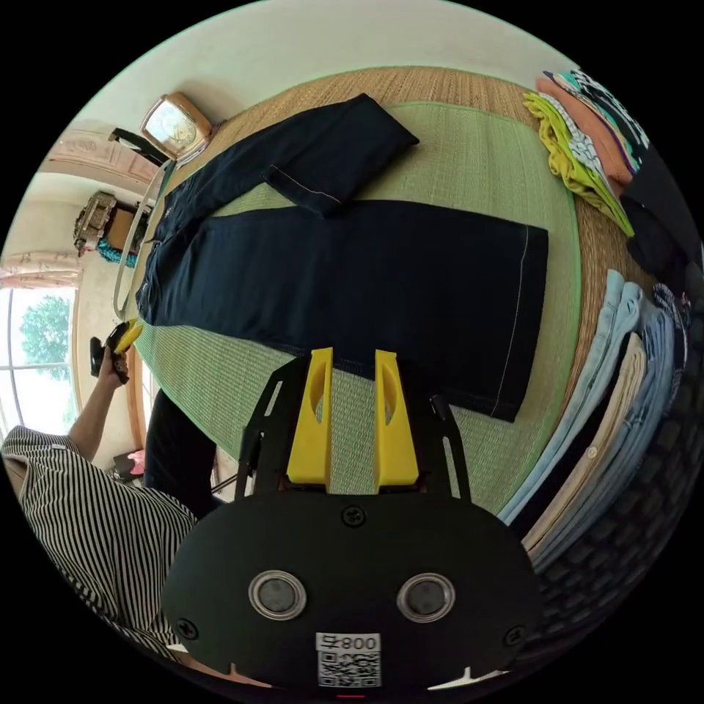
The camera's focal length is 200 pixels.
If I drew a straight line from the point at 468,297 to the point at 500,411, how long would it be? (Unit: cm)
10.6 centimeters.
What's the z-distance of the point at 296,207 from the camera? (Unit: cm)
21.9 centimeters.
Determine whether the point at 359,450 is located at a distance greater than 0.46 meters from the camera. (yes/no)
No.
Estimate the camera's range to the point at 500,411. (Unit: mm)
152 millimeters.
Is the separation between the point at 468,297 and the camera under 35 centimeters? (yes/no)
Yes.
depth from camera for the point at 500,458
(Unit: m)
0.154 meters.
